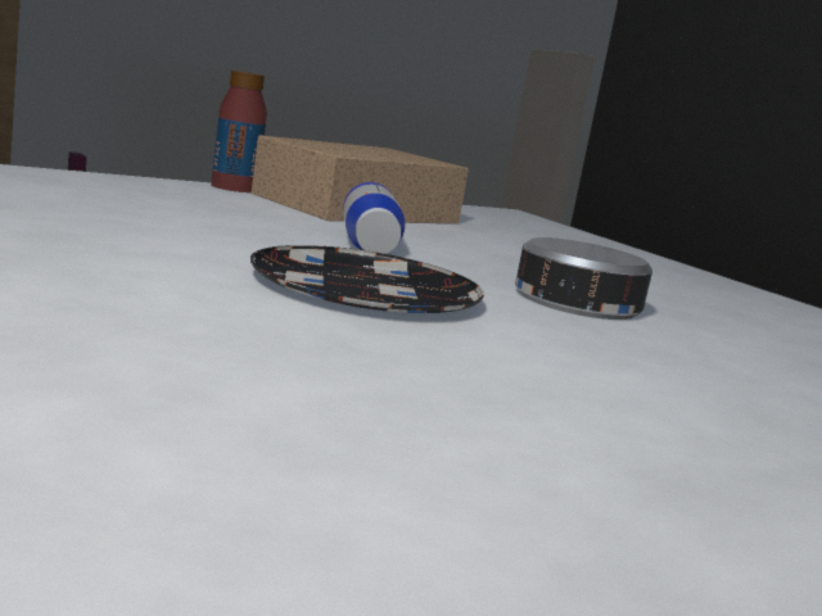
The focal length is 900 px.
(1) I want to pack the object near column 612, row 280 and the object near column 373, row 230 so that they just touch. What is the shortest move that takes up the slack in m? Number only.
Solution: 0.08
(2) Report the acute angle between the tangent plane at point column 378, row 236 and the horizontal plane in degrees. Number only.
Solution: 90
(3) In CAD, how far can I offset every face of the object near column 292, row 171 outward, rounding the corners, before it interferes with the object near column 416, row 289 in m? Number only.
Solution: 0.16
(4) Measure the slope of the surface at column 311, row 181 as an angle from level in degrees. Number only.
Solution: 90
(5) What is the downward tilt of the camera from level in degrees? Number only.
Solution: 14
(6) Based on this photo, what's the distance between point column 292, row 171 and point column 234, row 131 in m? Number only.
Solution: 0.07
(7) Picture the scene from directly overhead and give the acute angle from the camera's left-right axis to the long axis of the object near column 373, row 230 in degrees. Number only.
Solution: 84
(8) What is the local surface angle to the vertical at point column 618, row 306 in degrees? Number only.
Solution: 0
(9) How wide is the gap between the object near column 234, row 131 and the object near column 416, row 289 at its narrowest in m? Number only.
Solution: 0.26
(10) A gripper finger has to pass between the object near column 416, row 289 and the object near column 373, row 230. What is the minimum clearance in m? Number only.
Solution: 0.01
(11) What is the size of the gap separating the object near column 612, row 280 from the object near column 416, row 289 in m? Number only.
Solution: 0.04
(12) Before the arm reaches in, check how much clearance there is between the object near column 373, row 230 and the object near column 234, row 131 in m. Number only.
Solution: 0.16
